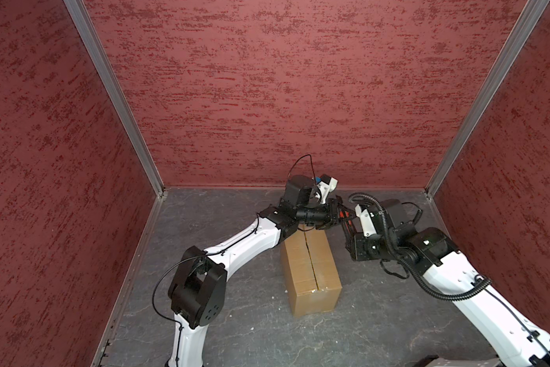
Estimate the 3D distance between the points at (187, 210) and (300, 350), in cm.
68.3
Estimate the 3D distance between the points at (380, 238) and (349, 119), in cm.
54.4
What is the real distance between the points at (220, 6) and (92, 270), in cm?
82.0
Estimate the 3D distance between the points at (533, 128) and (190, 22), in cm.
97.5
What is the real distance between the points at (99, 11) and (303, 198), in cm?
74.8
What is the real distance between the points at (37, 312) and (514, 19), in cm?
142.6
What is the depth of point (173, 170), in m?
1.20
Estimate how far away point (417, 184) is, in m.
1.25
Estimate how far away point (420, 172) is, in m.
1.20
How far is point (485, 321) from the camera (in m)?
0.44
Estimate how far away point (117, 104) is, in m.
0.94
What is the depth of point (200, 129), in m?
1.04
